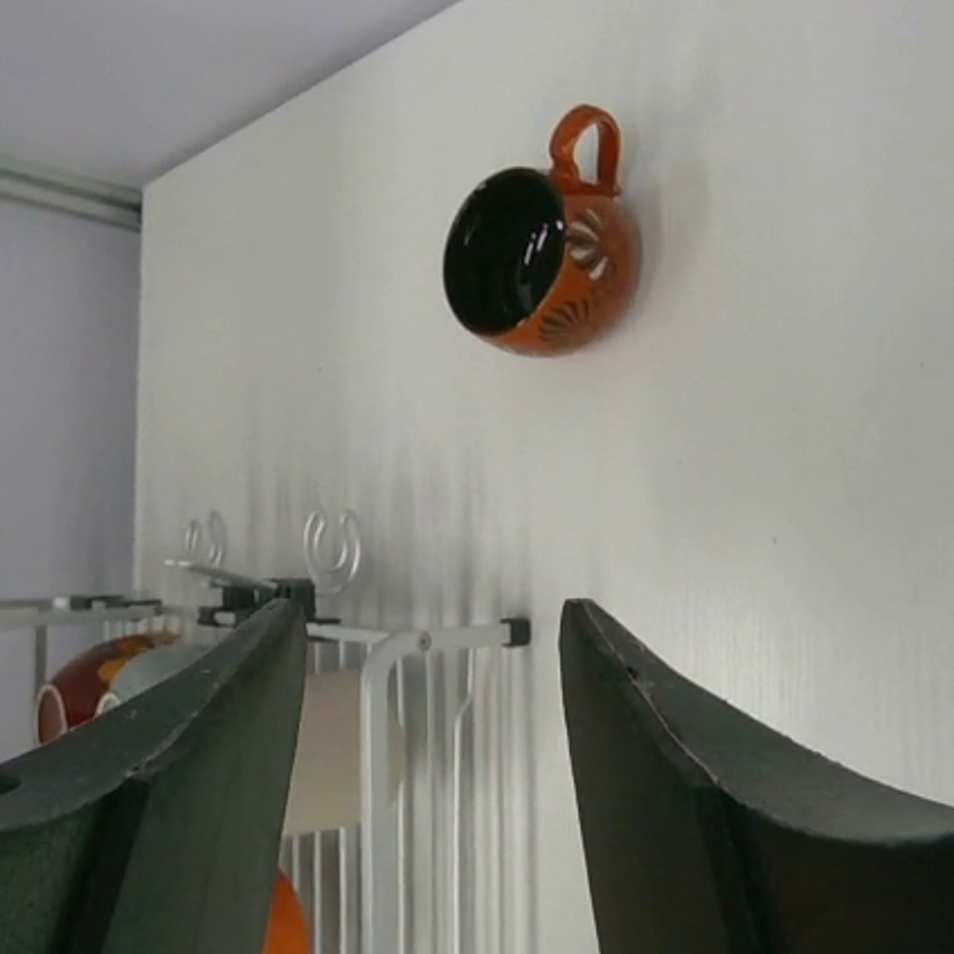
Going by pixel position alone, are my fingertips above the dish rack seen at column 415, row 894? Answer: yes
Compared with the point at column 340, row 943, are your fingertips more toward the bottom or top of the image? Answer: top
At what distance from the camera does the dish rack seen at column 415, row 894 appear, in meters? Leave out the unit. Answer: 0.491
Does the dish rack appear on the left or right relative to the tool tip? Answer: left
